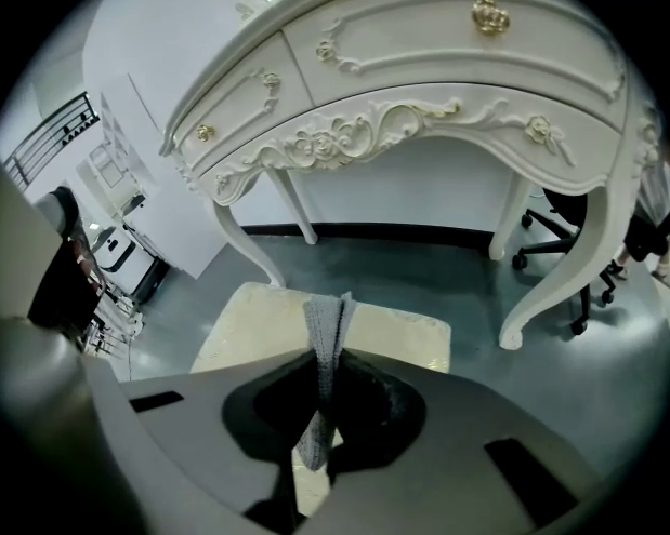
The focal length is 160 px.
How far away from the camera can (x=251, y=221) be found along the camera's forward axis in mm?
1206

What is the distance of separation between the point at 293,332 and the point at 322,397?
0.101 m

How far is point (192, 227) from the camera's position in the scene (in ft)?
3.735

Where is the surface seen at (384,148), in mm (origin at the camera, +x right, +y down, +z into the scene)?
(64, -151, 177)

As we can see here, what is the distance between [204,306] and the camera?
3.301 ft

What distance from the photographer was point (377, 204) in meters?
0.719

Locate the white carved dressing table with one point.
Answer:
[445, 74]

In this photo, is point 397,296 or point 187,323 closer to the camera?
point 397,296

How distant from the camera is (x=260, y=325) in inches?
8.17

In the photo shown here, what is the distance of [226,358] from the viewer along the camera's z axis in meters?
0.188

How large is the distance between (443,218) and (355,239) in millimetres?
467

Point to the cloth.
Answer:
[326, 318]

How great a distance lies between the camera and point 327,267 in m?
0.865

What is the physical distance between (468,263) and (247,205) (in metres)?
1.390

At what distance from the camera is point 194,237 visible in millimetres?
1169

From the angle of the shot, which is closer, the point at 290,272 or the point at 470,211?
the point at 470,211

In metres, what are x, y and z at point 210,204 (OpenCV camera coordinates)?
(-0.387, -0.196, 0.417)

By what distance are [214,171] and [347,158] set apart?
0.968ft

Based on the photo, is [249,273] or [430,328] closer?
[430,328]
